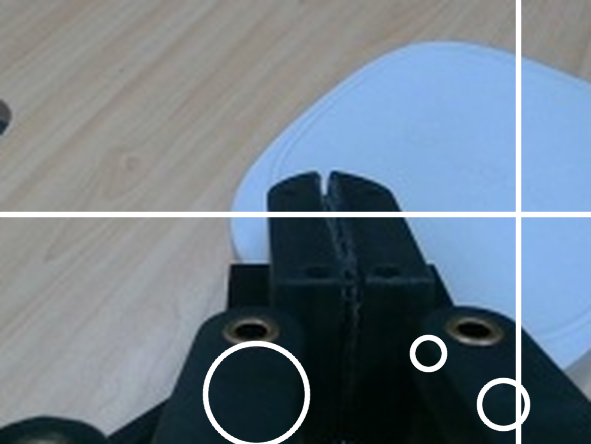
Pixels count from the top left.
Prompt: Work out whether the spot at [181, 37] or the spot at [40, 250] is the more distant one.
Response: The spot at [181, 37] sits farther back.

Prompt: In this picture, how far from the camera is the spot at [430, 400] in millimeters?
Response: Approximately 73 millimetres.

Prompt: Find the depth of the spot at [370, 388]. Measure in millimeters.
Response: It's 86 millimetres away.

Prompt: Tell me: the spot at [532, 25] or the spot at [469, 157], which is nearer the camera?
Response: The spot at [469, 157] is in front.

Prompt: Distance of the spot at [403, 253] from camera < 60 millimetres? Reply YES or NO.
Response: NO.

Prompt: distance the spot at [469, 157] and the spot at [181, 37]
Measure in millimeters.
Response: ~274 millimetres

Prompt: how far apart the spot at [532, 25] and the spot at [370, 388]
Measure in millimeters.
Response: Approximately 331 millimetres.

